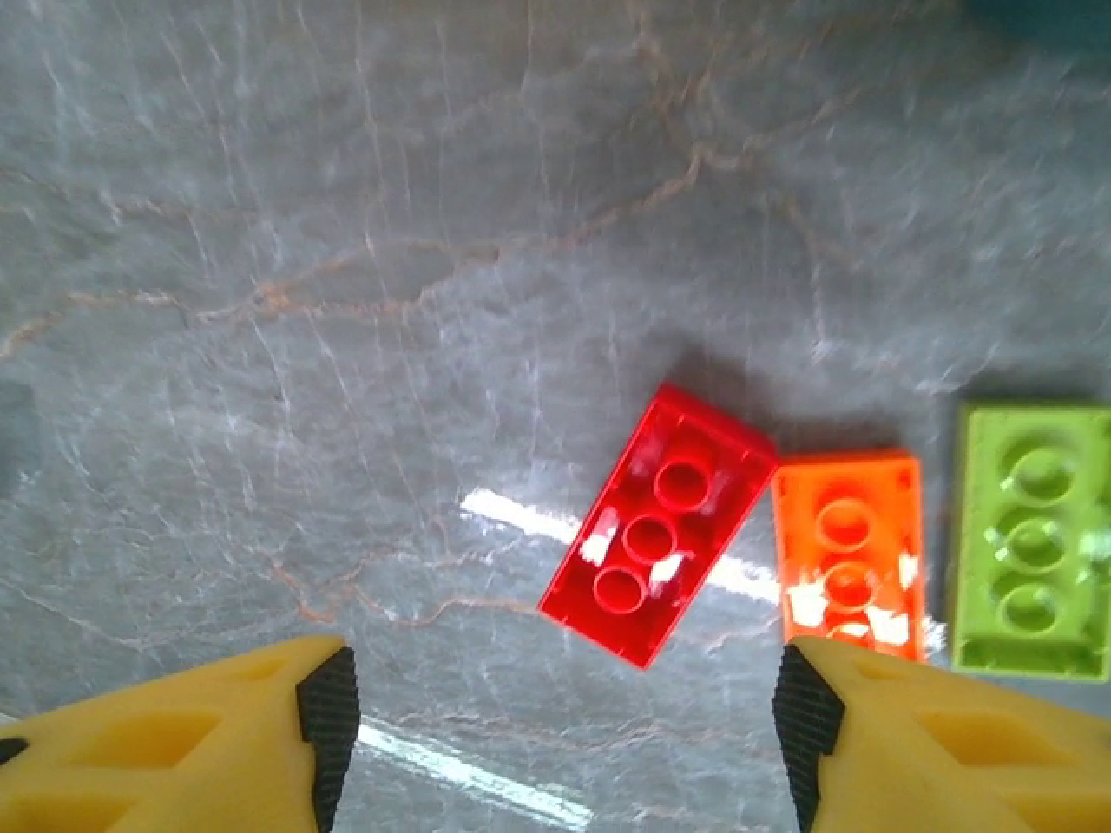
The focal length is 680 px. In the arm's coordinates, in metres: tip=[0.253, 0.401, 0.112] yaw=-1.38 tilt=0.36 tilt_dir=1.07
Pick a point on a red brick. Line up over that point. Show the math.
Red brick: pixel (660, 526)
Spot straight below the gripper: (648, 494)
Gap right in the image ≈ 0.002 m
Gap up in the image ≈ -0.009 m
Image right, in the arm's axes = (cos(yaw), sin(yaw)) = (cos(-1.38), sin(-1.38)) = (0.190, -0.982)
Image up, in the arm's axes = (-sin(yaw), cos(yaw)) = (0.982, 0.190)
Move = gap right × image right + gap up × image up = 0.002 × (0.190, -0.982) + (-0.009) × (0.982, 0.190) = (-0.008, -0.004) m
Target = tip + move = (0.253, 0.401) + (-0.008, -0.004) = (0.245, 0.397) m
Distance to move = √((-0.008)² + (-0.004)²) = 0.009 m
Lined up already (within 0.02 m)? 0.009 < 0.02, so yes
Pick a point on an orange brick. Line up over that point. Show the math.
Orange brick: pixel (849, 552)
Spot straight below the gripper: (648, 494)
Gap right in the image ≈ 0.047 m
Gap up in the image ≈ -0.014 m
Image right, in the arm's axes = (cos(yaw), sin(yaw)) = (cos(-1.38), sin(-1.38)) = (0.190, -0.982)
Image up, in the arm's axes = (-sin(yaw), cos(yaw)) = (0.982, 0.190)
Move = gap right × image right + gap up × image up = 0.047 × (0.190, -0.982) + (-0.014) × (0.982, 0.190) = (-0.005, -0.049) m
Target = tip + move = (0.253, 0.401) + (-0.005, -0.049) = (0.248, 0.352) m
Distance to move = √((-0.005)² + (-0.049)²) = 0.049 m
Lined up already (within 0.02 m)? 0.049 ≥ 0.02, so no
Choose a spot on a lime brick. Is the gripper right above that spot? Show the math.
Lime brick: pixel (1037, 540)
Spot straight below the gripper: (648, 494)
Gap right in the image ≈ 0.086 m
Gap up in the image ≈ -0.008 m
Image right, in the arm's axes = (cos(yaw), sin(yaw)) = (cos(-1.38), sin(-1.38)) = (0.190, -0.982)
Image up, in the arm's axes = (-sin(yaw), cos(yaw)) = (0.982, 0.190)
Move = gap right × image right + gap up × image up = 0.086 × (0.190, -0.982) + (-0.008) × (0.982, 0.190) = (0.008, -0.086) m
Target = tip + move = (0.253, 0.401) + (0.008, -0.086) = (0.261, 0.315) m
Distance to move = √(0.008² + (-0.086)²) = 0.086 m
Lined up (within 0.02 m)? 0.086 ≥ 0.02, so no
